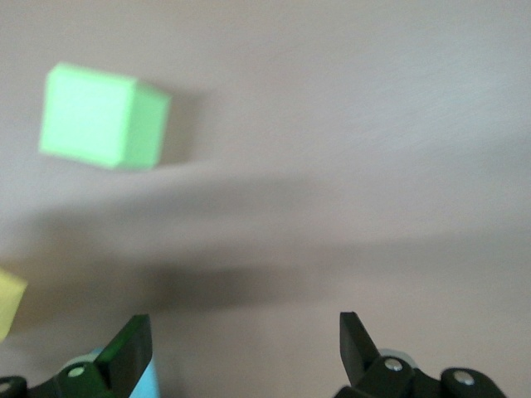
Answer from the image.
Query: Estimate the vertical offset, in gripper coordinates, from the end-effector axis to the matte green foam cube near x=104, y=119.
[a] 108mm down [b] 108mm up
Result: b
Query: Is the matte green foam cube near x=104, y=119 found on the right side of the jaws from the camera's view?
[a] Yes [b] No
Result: b
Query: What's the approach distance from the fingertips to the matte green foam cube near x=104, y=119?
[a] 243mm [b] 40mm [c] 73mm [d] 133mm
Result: c
